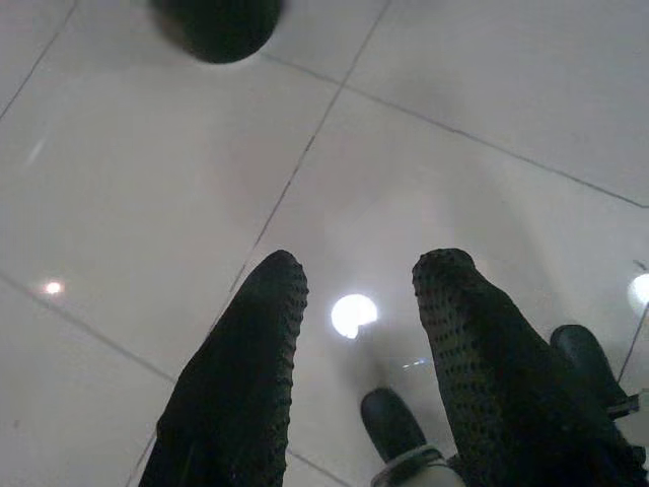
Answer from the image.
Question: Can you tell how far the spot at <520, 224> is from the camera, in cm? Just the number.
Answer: 59.9

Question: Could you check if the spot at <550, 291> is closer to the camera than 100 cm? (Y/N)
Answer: Y

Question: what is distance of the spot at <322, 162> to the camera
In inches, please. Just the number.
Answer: 25.4

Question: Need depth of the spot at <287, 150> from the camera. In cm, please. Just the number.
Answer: 65.9

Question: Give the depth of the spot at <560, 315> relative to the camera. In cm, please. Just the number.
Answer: 57.0

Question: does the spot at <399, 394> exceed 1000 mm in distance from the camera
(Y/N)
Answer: N

